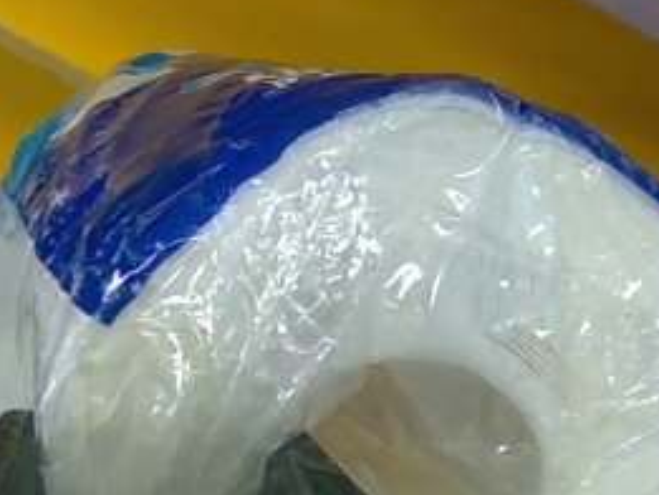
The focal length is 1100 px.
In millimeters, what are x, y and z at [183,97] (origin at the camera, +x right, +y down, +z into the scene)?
(-22, -22, 164)

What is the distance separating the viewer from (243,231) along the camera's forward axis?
131mm

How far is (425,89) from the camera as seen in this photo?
0.472 feet

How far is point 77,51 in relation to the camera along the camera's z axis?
288mm

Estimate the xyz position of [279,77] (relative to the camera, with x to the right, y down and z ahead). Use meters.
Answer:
(-0.008, -0.024, 0.159)

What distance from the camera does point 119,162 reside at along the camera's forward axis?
0.153 meters

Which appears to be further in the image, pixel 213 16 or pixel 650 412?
pixel 213 16

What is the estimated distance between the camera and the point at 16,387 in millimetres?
144

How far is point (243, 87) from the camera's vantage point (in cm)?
15.6

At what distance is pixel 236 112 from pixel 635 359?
0.203 feet

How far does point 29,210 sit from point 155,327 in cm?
5.0

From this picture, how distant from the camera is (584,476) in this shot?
0.151 metres

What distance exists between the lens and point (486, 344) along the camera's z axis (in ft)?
0.472

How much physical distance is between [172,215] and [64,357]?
0.022 metres

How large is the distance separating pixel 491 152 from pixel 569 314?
2.3cm

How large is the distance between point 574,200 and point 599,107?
0.595 feet

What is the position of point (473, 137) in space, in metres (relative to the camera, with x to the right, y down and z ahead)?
(0.017, -0.014, 0.143)

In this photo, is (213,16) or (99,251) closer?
(99,251)

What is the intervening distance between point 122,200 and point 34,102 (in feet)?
0.975

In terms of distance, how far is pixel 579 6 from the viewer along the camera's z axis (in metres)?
0.328
